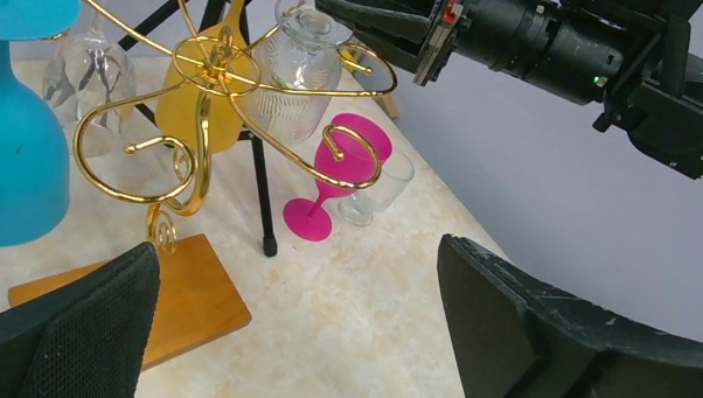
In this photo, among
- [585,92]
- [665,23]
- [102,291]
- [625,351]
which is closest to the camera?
[625,351]

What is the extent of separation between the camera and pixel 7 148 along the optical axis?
0.880ft

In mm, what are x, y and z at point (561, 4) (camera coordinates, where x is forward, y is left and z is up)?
(349, -141, 132)

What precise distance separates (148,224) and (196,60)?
18.6cm

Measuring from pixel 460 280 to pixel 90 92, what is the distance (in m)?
0.312

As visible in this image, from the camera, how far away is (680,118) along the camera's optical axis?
331 mm

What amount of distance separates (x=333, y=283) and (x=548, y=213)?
43.6cm

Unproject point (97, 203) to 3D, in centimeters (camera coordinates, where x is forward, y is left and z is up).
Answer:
(56.8, 29.9, -0.6)

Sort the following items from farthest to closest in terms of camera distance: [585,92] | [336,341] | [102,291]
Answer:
[336,341], [585,92], [102,291]

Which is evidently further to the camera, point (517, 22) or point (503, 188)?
point (503, 188)

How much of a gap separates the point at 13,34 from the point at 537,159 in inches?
32.34

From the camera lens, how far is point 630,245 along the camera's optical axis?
2.681 feet

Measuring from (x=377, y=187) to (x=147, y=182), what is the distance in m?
0.325

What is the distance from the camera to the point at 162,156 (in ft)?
2.168

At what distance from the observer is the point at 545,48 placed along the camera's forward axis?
34.6cm

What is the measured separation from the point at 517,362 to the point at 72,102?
35.6 centimetres

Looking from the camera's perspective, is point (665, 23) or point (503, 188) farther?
point (503, 188)

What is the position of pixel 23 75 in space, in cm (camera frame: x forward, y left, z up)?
(63.5, 44.3, 16.7)

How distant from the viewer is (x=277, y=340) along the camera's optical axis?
57.2cm

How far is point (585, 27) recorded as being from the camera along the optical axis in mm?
344

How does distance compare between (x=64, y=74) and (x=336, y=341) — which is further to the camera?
(x=336, y=341)

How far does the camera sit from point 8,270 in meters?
0.472

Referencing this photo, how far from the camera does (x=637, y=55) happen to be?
0.340 meters
